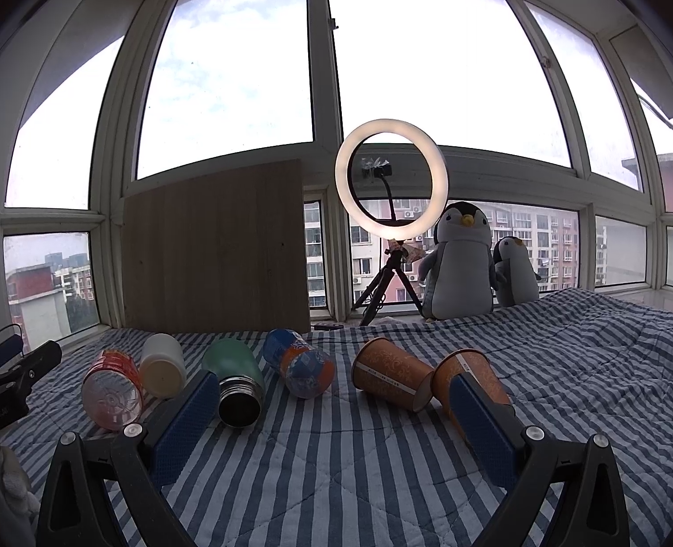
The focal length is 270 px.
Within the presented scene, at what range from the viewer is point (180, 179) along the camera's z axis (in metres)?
0.63

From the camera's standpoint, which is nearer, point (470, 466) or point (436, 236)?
point (470, 466)

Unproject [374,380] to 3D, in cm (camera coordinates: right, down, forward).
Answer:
(4.2, 11.7, 28.1)

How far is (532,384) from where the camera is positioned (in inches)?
10.36

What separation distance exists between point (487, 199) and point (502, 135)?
251 mm

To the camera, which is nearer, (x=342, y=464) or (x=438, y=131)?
(x=342, y=464)

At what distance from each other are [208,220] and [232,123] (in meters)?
0.29

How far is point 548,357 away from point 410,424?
10.50 inches

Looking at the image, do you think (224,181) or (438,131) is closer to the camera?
(224,181)

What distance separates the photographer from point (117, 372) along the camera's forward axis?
0.21m

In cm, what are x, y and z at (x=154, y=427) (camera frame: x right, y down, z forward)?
(-5.6, 4.6, 6.0)

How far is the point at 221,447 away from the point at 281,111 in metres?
0.74

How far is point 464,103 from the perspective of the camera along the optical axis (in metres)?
0.65

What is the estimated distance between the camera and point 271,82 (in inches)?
24.60

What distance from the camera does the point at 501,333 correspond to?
44.6 cm

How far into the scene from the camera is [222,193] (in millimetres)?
601

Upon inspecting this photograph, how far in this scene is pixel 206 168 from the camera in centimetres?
63.0

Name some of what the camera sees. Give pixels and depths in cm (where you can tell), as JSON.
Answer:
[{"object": "white cup", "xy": [163, 372], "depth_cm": 29.1}, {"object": "red-labelled clear cup", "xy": [112, 389]}, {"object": "green flask", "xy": [236, 385], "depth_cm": 24.6}, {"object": "striped blanket", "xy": [332, 465], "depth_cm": 19.4}, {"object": "blue-orange bottle", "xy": [299, 369], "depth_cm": 30.1}, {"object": "tripod", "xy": [392, 194], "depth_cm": 60.2}]
